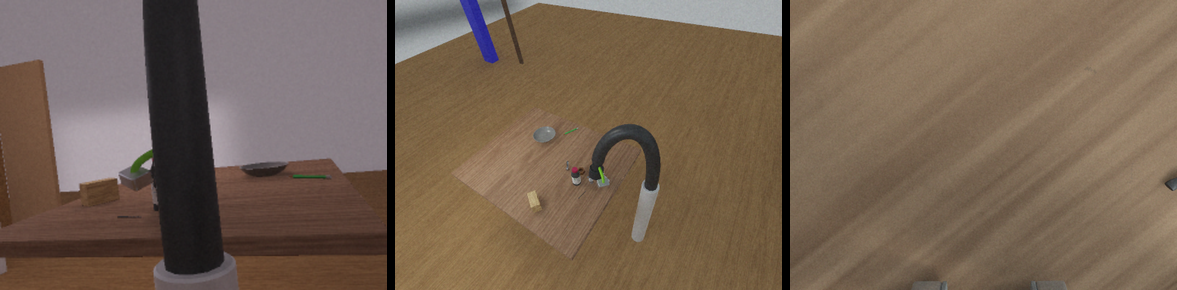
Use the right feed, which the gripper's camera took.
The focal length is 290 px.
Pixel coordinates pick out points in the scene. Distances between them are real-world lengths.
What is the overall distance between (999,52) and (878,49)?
1.20 inches

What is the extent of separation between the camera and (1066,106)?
8.5 cm

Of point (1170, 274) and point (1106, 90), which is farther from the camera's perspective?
point (1170, 274)

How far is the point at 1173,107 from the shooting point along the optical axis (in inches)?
3.60

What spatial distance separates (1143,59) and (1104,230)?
0.187 ft

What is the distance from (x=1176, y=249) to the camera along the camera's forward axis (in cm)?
10.8

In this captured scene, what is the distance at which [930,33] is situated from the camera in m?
0.073

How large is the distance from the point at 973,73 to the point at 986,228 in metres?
0.047

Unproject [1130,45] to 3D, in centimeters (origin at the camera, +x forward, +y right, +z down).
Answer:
(8.3, 4.3, -2.9)

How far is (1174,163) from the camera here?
0.319 feet

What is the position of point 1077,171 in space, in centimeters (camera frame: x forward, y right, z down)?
(9.1, 3.0, 0.9)

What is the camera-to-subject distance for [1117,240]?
10.2 centimetres

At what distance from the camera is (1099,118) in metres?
0.088

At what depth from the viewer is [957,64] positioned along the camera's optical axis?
0.076 meters

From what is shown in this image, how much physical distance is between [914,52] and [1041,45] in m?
0.034

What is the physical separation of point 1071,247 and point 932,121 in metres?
0.064

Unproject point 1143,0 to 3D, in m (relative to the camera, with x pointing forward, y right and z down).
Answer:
(0.080, 0.045, -0.040)

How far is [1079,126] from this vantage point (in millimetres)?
87

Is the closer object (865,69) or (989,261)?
(865,69)

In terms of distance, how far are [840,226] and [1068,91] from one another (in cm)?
7.6
